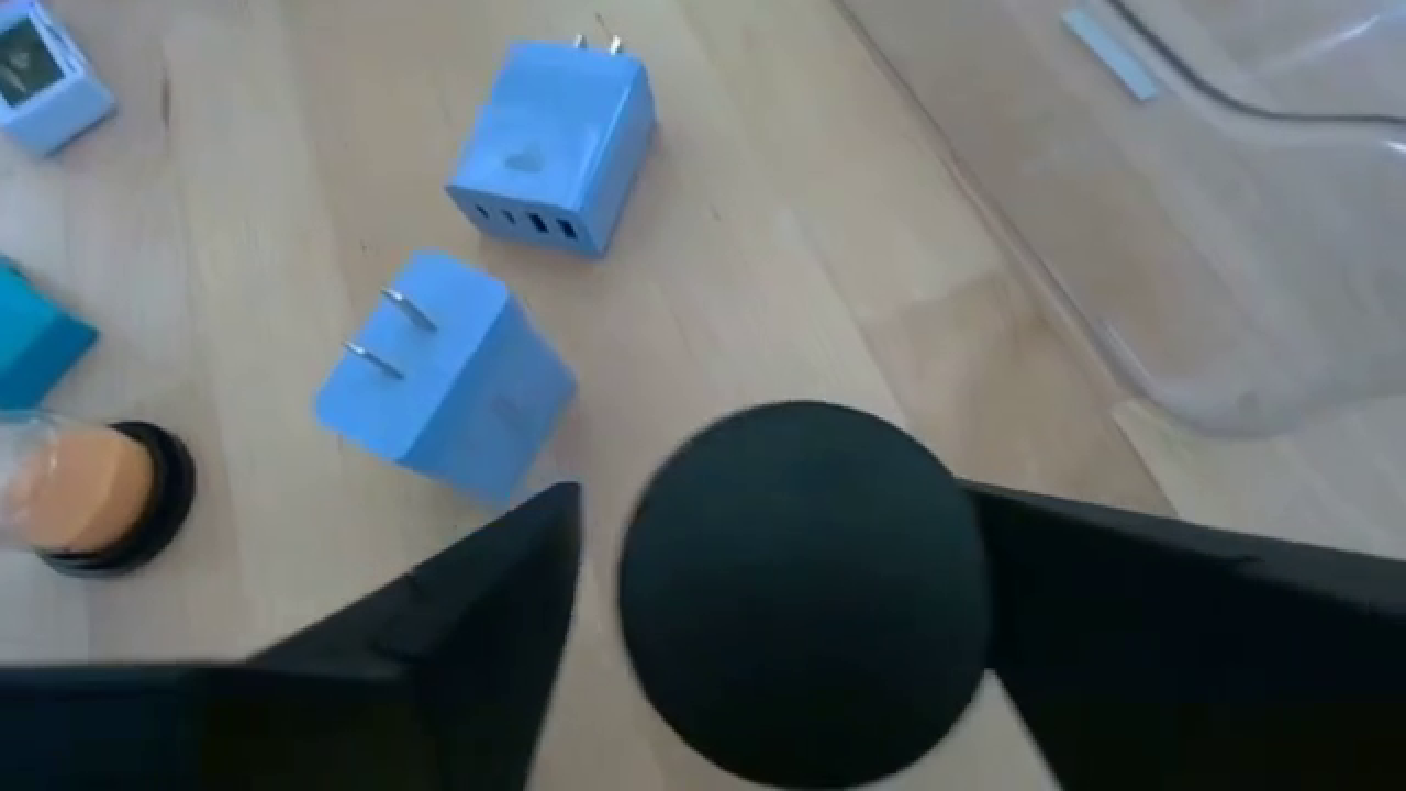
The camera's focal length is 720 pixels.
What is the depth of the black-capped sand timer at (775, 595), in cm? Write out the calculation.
Actual span ≈ 3.8 cm
Edges: (620, 595), (989, 595)
Span in the image = 989 − 620 = 369 px
Depth = focal length × actual span / span in the image = 720 × 3.8 / 369 = 7.4 cm
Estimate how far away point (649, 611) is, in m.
0.072
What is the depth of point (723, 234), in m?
0.218
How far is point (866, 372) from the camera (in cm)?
19.7
